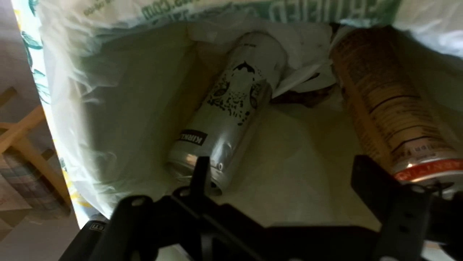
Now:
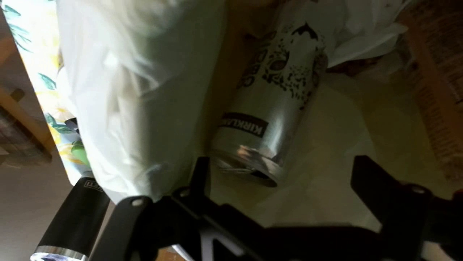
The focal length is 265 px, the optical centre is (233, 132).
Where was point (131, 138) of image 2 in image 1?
[79, 130]
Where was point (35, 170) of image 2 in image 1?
[54, 226]
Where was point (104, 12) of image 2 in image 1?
[55, 44]
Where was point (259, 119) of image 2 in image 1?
[201, 131]
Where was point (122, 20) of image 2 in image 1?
[64, 47]
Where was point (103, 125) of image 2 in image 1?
[63, 124]
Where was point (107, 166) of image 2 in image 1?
[69, 159]
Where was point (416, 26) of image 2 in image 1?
[340, 58]
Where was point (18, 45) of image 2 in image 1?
[42, 100]
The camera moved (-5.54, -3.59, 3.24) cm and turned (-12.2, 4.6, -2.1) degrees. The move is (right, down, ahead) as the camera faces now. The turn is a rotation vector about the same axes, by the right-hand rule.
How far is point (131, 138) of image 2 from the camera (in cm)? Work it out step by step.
Match in image 1: (79, 130)
Lens distortion: small
Without the rotation = (79, 130) rotated by (12.2, -4.6, 2.1) degrees = (45, 64)
Disparity in x = 45 - 131 = -86 px
Pixels from centre = 45 - 233 = -188 px
Depth = (focal length * move right - pixels from centre * move ahead) / disparity = (265 * (-5.54) - (-188) * 3.24) / (-86) = (-1468.1 - (-609.12)) / (-86) = -858.98 / (-86) = 10.0 cm
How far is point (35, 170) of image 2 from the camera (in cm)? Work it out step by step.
Match in image 1: (54, 226)
Lens distortion: small
Without the rotation = (54, 226) rotated by (12.2, -4.6, 2.1) degrees = (29, 163)
Disparity in y = 163 - 170 = -7 px, too small to triangulate
Depth ≈ 133.9 cm
